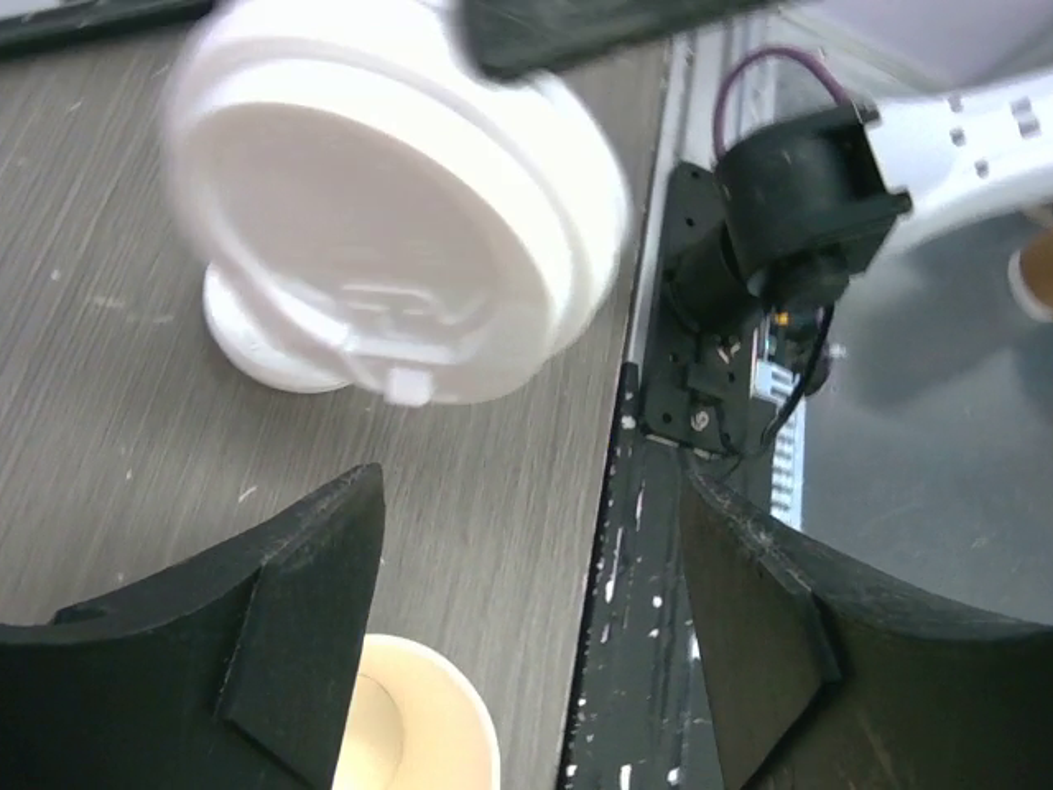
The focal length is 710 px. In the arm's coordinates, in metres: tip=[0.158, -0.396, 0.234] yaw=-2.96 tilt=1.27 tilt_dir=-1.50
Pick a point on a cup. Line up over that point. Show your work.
Cup: pixel (412, 682)
Going straight down, the gripper lands at: (381, 595)
Gap right in the picture ≈ 0.002 m
Gap up in the picture ≈ -0.038 m
Picture right, in the arm's axes = (cos(yaw), sin(yaw)) = (cos(-2.96), sin(-2.96)) = (-0.984, -0.181)
Picture up, in the arm's axes = (-sin(yaw), cos(yaw)) = (0.181, -0.984)
Move = gap right × picture right + gap up × picture up = 0.002 × (-0.984, -0.181) + (-0.038) × (0.181, -0.984) = (-0.009, 0.037) m
Goal = tip + move = (0.158, -0.396) + (-0.009, 0.037) = (0.149, -0.359) m
Distance to move = √((-0.009)² + 0.037²) = 0.038 m
Already lined up (within 0.02 m)? 0.038 ≥ 0.02, so no
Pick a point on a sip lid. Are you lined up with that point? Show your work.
Sip lid: pixel (403, 206)
Going straight down, the gripper lands at: (381, 595)
Gap right in the picture ≈ -0.036 m (as if seen from straight overhead; perspective puts the point's pixel right of the landing spot)
Gap up in the picture ≈ 0.033 m
Picture right, in the arm's axes = (cos(yaw), sin(yaw)) = (cos(-2.96), sin(-2.96)) = (-0.984, -0.181)
Picture up, in the arm's axes = (-sin(yaw), cos(yaw)) = (0.181, -0.984)
Move = gap right × picture right + gap up × picture up = -0.036 × (-0.984, -0.181) + 0.033 × (0.181, -0.984) = (0.041, -0.026) m
Goal = tip + move = (0.158, -0.396) + (0.041, -0.026) = (0.199, -0.422) m
Distance to move = √(0.041² + (-0.026)²) = 0.049 m
Lined up (within 0.02 m)? 0.049 ≥ 0.02, so no
